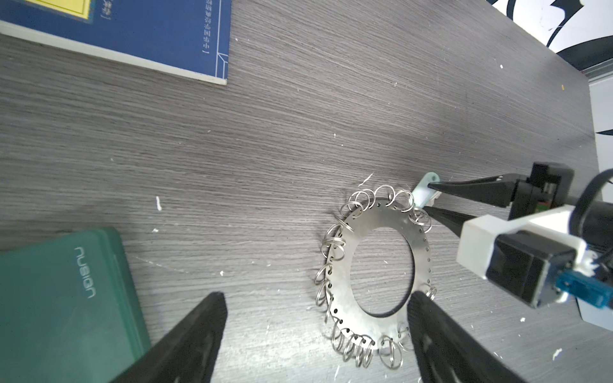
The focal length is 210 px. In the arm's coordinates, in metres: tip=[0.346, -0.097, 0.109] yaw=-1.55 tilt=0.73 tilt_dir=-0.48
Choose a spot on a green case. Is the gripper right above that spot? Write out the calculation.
Green case: pixel (73, 330)
Going straight down, the gripper lands at: (266, 265)
Gap right in the image ~ -0.107 m
Gap up in the image ~ -0.019 m
Image right, in the arm's axes = (cos(yaw), sin(yaw)) = (cos(-1.55), sin(-1.55)) = (0.021, -1.000)
Image up, in the arm's axes = (-sin(yaw), cos(yaw)) = (1.000, 0.021)
Move = gap right * image right + gap up * image up = -0.107 * (0.021, -1.000) + (-0.019) * (1.000, 0.021) = (-0.021, 0.107) m
Target = tip + move = (0.346, -0.097) + (-0.021, 0.107) = (0.325, 0.010) m
Distance to move = sqrt((-0.021)**2 + 0.107**2) = 0.109 m
Lined up (within 0.02 m)? 0.109 >= 0.02, so no
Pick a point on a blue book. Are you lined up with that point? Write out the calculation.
Blue book: pixel (164, 36)
Going straight down, the gripper lands at: (266, 265)
Gap right in the image ~ -0.084 m
Gap up in the image ~ 0.162 m
Image right, in the arm's axes = (cos(yaw), sin(yaw)) = (cos(-1.55), sin(-1.55)) = (0.021, -1.000)
Image up, in the arm's axes = (-sin(yaw), cos(yaw)) = (1.000, 0.021)
Move = gap right * image right + gap up * image up = -0.084 * (0.021, -1.000) + 0.162 * (1.000, 0.021) = (0.160, 0.087) m
Target = tip + move = (0.346, -0.097) + (0.160, 0.087) = (0.506, -0.010) m
Distance to move = sqrt(0.160**2 + 0.087**2) = 0.182 m
Lined up (within 0.02 m)? 0.182 >= 0.02, so no
